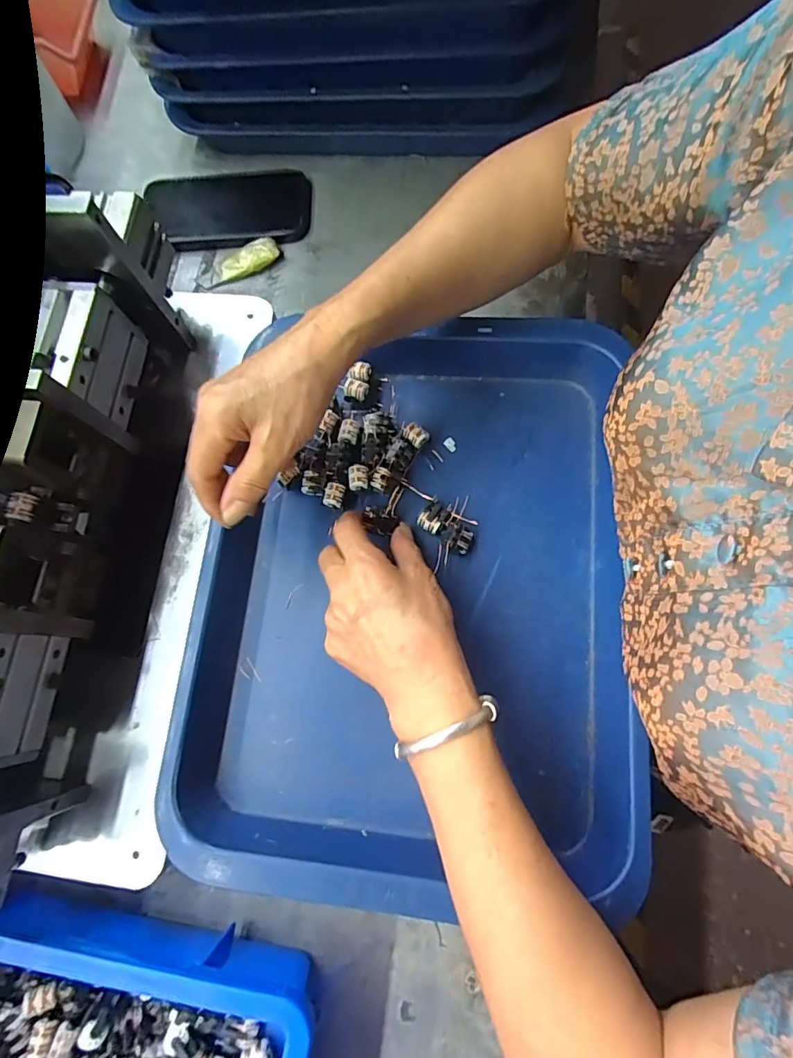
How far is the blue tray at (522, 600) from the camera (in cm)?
34.2
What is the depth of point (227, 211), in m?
0.483
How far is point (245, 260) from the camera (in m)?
0.474
